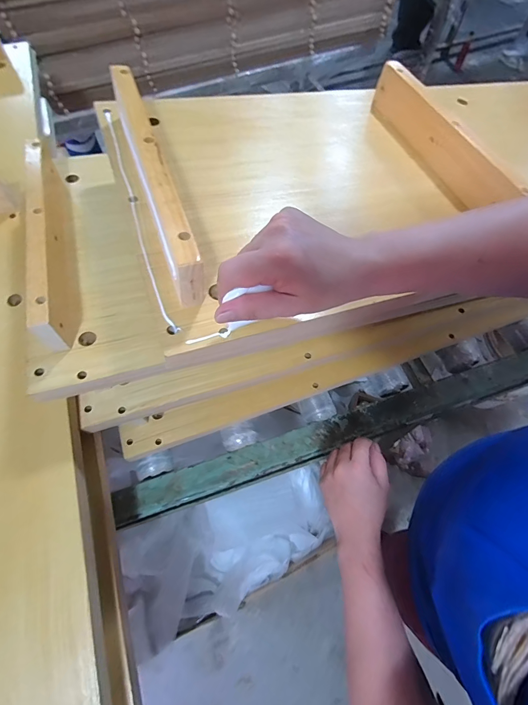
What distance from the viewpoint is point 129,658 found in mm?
384

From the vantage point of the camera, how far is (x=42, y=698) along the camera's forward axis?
322 millimetres

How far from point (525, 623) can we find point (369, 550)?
9.06 inches

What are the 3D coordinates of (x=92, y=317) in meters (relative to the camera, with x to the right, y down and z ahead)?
(-0.204, -0.041, 0.398)

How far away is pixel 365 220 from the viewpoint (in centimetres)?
40.4

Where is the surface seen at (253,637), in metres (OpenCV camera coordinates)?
(-0.032, 0.869, 1.019)

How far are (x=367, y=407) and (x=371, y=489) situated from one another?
0.208m

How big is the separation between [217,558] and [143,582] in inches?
7.13

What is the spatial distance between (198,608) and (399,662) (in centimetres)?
52.4

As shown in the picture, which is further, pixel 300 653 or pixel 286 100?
pixel 300 653

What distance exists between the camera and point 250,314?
0.247m

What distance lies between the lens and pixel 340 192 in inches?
16.44

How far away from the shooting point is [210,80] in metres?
1.048

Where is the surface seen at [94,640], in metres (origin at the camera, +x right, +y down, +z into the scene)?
(-0.174, 0.295, 0.343)

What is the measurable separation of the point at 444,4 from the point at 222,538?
6.253 feet

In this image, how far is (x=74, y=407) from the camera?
44.6 centimetres

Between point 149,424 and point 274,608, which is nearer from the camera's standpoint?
point 149,424

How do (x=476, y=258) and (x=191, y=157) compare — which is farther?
(x=191, y=157)

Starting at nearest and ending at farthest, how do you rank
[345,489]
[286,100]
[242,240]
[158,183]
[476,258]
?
[476,258], [158,183], [242,240], [345,489], [286,100]

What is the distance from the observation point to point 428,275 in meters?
0.255

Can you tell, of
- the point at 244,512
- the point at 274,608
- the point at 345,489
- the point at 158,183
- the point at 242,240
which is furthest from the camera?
the point at 274,608

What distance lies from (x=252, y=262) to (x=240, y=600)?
2.409ft

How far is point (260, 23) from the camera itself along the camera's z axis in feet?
3.173
